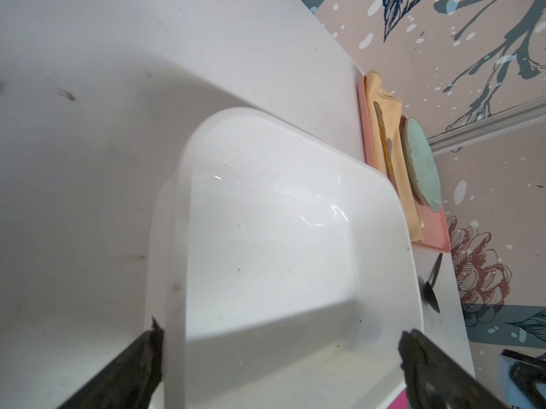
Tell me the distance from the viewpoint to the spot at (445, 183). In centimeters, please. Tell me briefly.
Estimated at 72.2 centimeters.
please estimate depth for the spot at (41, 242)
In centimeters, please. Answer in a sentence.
I'd estimate 11.4 centimeters.
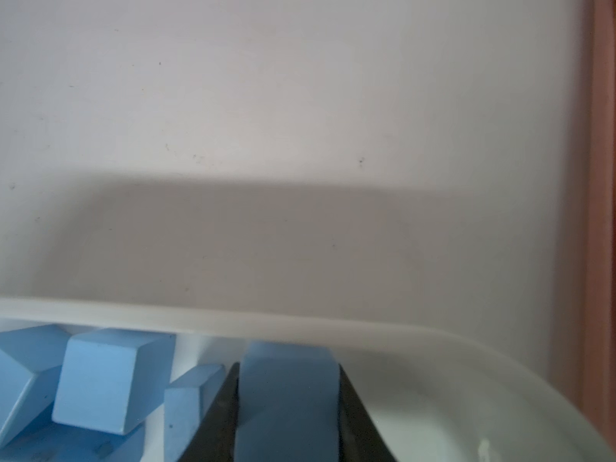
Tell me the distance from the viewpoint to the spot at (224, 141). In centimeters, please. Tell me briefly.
Estimated at 14.3 centimeters.
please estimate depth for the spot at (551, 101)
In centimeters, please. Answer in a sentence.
I'd estimate 14.5 centimeters.
